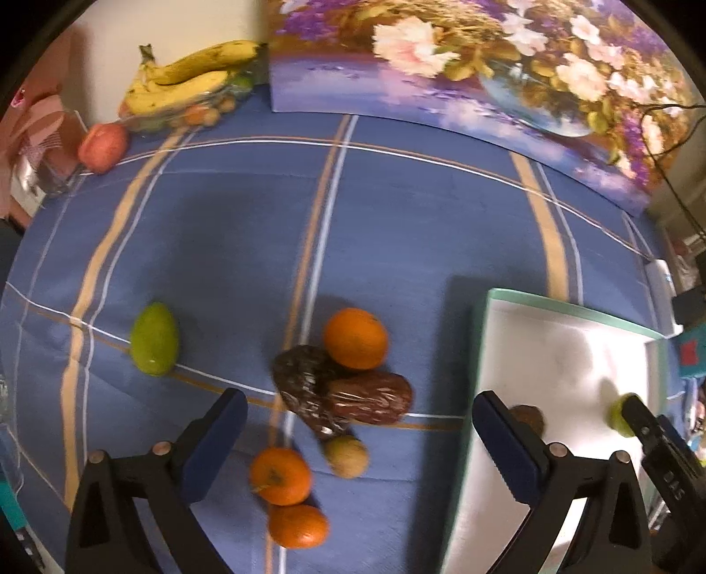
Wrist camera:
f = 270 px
Am I right that the spot at (249, 212) is closer to the camera than the spot at (352, 531), or not? Nope.
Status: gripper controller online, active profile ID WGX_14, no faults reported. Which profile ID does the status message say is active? The active profile ID is WGX_14.
How far is the green fruit seen at (154, 338) from where the picture was taken? [cm] Roughly 13.3cm.
As seen in the photo, which lies farther from the camera: the spot at (364, 87) or the spot at (186, 372)? The farther one is the spot at (364, 87).
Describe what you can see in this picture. Various fruits lie on a striped cloth near a white tray with a green rim, with a bowl of bananas and a floral picture at the back and dark gripper fingers in front.
how far away is the small tan fruit seen at (346, 455) from the camera in this shot
[cm] Around 12.9cm.
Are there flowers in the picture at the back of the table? Yes, there are.
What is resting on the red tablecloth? The tablecloth is blue, with fruit on it.
